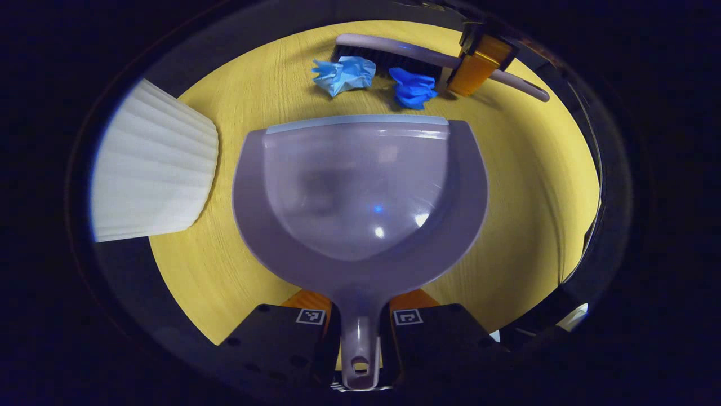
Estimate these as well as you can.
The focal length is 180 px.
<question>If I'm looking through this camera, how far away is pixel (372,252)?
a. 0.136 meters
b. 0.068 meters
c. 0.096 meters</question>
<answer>a</answer>
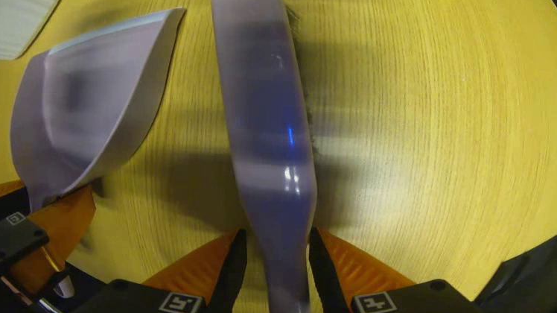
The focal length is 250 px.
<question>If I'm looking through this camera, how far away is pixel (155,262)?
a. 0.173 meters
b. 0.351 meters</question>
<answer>a</answer>
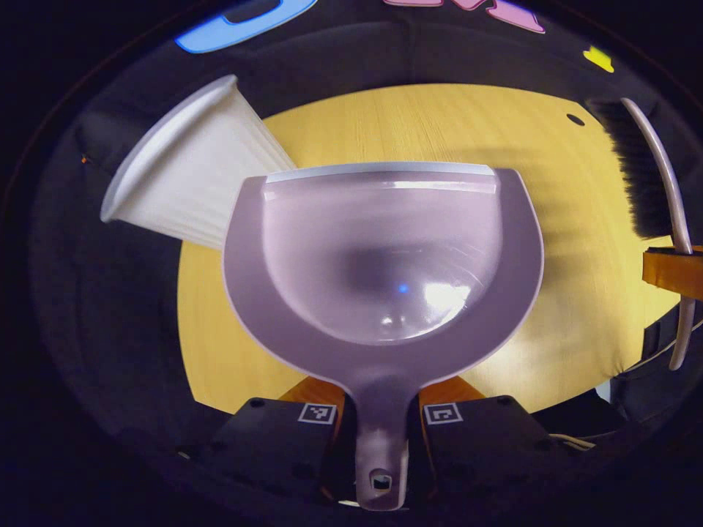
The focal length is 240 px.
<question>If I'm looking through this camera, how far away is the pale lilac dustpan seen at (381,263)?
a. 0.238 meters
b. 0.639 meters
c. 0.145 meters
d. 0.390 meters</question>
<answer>c</answer>
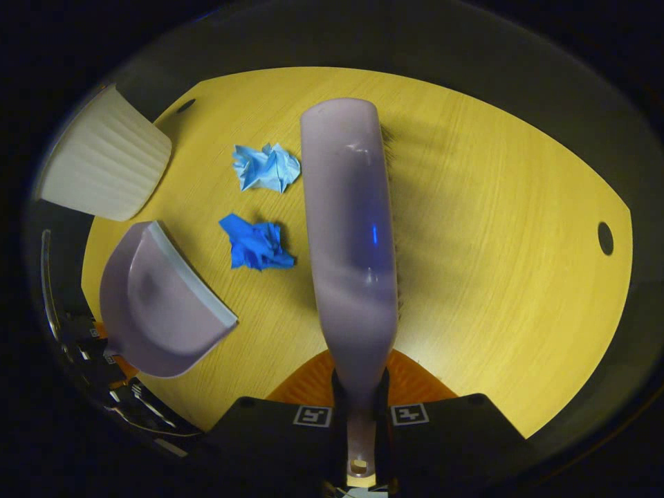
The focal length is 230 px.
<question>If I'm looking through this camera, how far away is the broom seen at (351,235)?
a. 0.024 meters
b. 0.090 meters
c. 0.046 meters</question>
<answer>b</answer>
